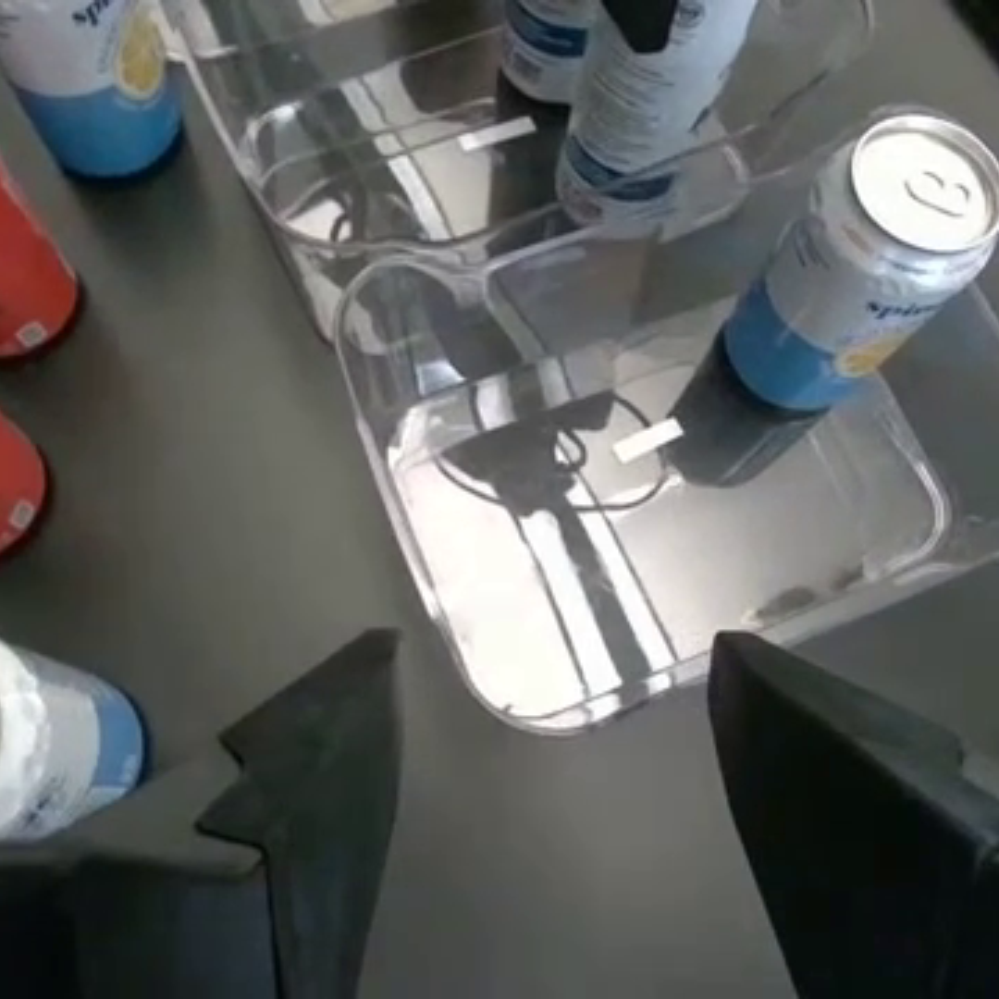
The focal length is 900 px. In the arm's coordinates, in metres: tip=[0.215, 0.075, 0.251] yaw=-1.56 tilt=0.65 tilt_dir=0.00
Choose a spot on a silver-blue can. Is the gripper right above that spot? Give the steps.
Silver-blue can: at (850, 265)
Spot straight below the gripper: (497, 744)
Error right in the picture ≈ 0.119 m
Error up in the picture ≈ 0.157 m
Picture right, in the arm's axes = (cos(yaw), sin(yaw)) = (cos(-1.56), sin(-1.56)) = (0.011, -1.000)
Picture up, in the arm's axes = (-sin(yaw), cos(yaw)) = (1.000, 0.011)
Move = error right × picture right + error up × picture up = 0.119 × (0.011, -1.000) + 0.157 × (1.000, 0.011) = (0.158, -0.117) m
Target = tip + move = (0.215, 0.075) + (0.158, -0.117) = (0.373, -0.042) m
Distance to move = √(0.158² + (-0.117)²) = 0.197 m
Lined up (within 0.02 m)? 0.197 ≥ 0.02, so no
